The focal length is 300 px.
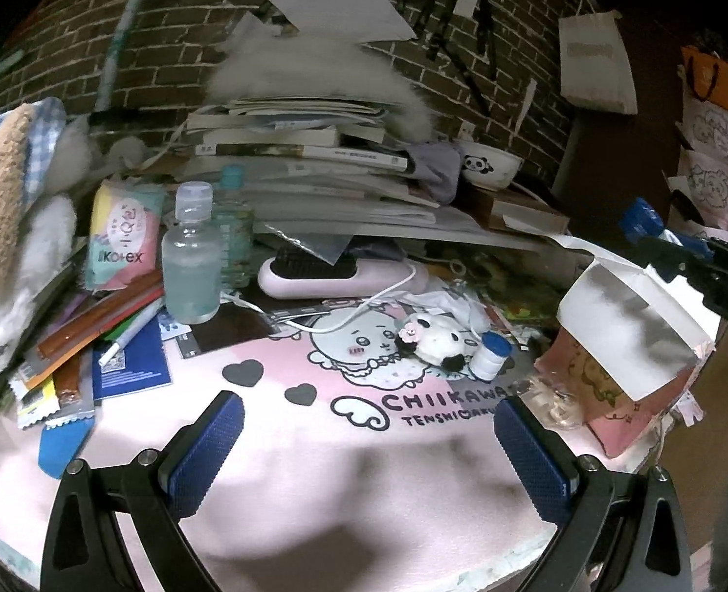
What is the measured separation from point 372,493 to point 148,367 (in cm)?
16.4

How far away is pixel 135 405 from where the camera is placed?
13.5 centimetres

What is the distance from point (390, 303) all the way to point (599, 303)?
213 millimetres

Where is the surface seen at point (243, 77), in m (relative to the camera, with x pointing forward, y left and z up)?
(0.304, 0.162, 0.297)

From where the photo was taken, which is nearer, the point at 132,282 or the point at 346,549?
the point at 346,549

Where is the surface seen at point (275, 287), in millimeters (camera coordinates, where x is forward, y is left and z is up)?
(260, 79, 8)

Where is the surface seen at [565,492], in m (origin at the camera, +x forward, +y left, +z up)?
(0.052, -0.052, -0.049)

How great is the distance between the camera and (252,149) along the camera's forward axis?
0.309 meters

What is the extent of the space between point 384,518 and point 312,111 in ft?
1.212

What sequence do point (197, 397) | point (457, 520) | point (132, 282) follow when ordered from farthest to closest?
point (132, 282), point (197, 397), point (457, 520)

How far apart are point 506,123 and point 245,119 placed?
660 millimetres

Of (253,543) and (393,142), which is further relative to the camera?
(393,142)

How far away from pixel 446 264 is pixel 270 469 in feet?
1.209

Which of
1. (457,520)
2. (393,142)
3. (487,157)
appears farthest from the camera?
(393,142)

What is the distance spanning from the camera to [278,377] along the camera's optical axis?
0.645ft

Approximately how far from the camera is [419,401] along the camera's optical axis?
212 mm

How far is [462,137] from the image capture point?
62.2cm

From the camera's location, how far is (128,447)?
112 mm

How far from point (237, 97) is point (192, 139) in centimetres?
8.1

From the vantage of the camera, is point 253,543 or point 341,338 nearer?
point 253,543

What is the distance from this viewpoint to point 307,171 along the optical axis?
0.968 ft

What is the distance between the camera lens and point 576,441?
20.1 centimetres

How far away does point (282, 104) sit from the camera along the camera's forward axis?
0.286 meters
